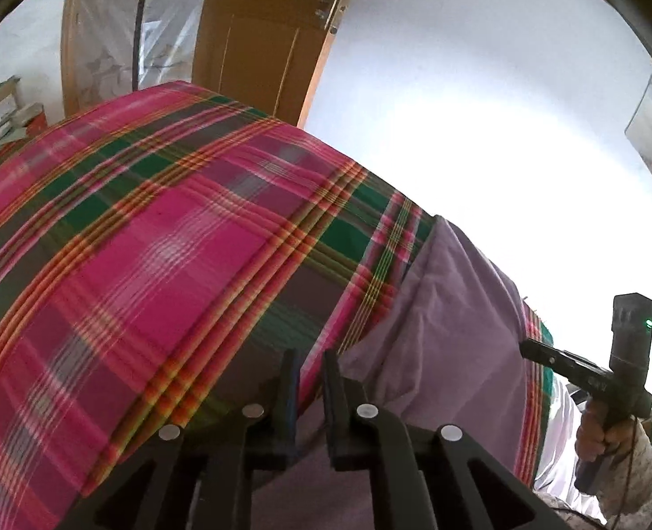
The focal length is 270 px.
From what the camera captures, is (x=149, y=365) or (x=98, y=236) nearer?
(x=149, y=365)

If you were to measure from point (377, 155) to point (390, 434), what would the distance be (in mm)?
1283

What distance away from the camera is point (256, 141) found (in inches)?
10.95

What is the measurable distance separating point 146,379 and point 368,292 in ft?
0.518

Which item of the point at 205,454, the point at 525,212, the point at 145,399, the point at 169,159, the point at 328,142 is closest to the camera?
the point at 205,454

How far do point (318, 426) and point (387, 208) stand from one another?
21.6cm

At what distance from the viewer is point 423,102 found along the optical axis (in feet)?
3.059

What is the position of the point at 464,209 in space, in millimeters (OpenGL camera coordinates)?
(645, 266, -1132)

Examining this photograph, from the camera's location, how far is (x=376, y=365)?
15.3cm

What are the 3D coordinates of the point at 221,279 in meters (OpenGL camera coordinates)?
(-0.067, -0.009, -0.165)

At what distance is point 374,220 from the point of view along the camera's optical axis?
0.823 ft

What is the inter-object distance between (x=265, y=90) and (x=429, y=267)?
3.663ft

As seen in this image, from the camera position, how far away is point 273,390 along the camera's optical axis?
88 millimetres

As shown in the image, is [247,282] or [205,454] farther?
[247,282]

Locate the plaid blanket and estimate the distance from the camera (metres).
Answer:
(146, 258), 0.155 metres

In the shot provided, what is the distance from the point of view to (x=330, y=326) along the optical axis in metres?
0.171

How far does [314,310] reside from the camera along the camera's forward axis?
174 mm

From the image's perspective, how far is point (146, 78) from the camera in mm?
1058
